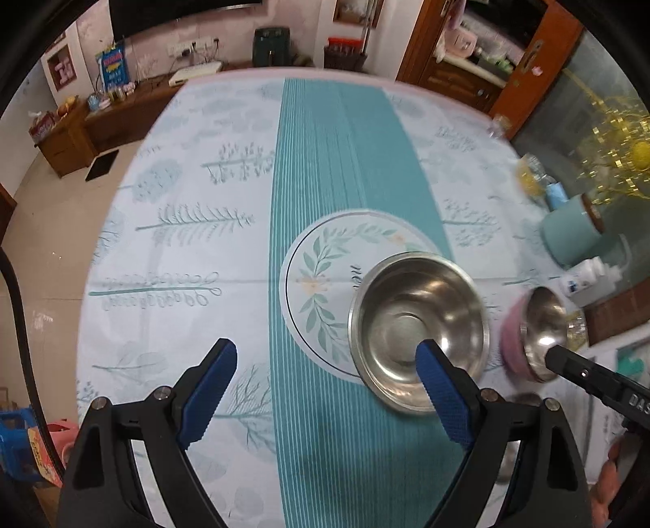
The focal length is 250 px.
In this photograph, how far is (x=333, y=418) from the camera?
8.21 inches

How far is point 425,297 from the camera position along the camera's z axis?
0.25 metres

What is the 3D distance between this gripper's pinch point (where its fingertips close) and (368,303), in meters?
0.09

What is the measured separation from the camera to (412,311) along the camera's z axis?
0.837 ft

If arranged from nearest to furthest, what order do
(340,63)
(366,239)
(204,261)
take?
(204,261) < (366,239) < (340,63)

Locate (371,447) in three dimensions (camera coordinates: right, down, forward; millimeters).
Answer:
(47, 169, 200)

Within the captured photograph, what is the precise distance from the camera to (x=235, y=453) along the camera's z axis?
181mm

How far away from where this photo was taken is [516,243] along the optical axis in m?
0.33

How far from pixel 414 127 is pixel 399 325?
391 millimetres

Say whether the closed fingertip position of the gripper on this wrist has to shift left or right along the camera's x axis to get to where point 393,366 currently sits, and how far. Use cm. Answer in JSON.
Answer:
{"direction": "right", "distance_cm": 7.0}

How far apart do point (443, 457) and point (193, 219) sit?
40.1cm

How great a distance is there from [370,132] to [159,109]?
162.1 cm

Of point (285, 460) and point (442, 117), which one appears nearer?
point (285, 460)

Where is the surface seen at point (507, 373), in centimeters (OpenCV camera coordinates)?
(24.1, 12.8, 24.5)

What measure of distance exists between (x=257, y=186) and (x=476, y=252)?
1.029ft

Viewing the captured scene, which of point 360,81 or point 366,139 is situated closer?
point 366,139

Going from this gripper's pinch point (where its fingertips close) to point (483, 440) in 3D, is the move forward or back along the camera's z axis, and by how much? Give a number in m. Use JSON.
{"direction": "back", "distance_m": 0.079}

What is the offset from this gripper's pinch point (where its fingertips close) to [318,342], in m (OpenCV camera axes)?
(-0.005, 0.030, 0.105)

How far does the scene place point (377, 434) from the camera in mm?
206

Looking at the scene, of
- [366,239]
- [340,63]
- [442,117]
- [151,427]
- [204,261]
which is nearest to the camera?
[151,427]

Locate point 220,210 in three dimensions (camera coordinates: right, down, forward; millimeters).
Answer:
(-125, -79, 277)

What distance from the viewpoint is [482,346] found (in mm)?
208

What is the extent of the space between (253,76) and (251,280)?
1.672ft

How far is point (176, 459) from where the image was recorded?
4.5cm

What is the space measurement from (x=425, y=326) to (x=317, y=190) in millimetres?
210

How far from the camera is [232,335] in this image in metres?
0.23

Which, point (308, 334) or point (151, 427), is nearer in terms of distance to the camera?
point (151, 427)
